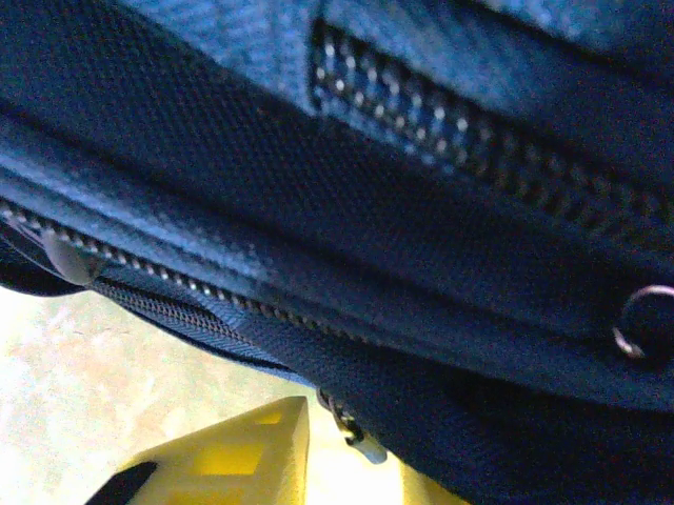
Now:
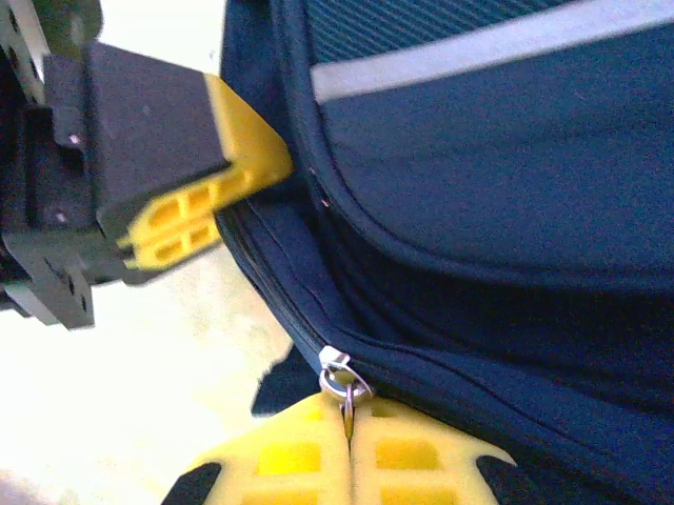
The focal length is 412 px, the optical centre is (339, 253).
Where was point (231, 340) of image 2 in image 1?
[81, 483]
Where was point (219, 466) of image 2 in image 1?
on the gripper
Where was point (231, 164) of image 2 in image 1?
moved
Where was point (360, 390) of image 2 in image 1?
moved
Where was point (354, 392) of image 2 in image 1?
moved
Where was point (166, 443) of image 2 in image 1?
out of view
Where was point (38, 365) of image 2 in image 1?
out of view
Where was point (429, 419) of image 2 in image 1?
on the gripper
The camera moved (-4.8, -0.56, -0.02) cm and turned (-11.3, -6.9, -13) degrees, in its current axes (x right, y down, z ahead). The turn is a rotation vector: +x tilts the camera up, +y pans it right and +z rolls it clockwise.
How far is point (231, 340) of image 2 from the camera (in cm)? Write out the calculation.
In image 1: (81, 483)
Lens distortion: small
Corrected for the turn = (81, 483) rotated by (11.3, 6.9, 13) degrees = (130, 327)
Disparity in x = 130 - 231 = -101 px
Pixels from centre = 130 - 339 = -209 px
Depth = (focal length · move right - pixels from centre · move ahead) / disparity = (412 · (-4.8) - (-209) · (-0.02)) / (-101) = (-1977.6 - 4.18) / (-101) = -1981.78 / (-101) = 19.6 cm
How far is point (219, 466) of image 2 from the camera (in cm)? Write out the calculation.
In image 1: it moves with the camera, so can't triangulate
Depth ≈ 6.3 cm
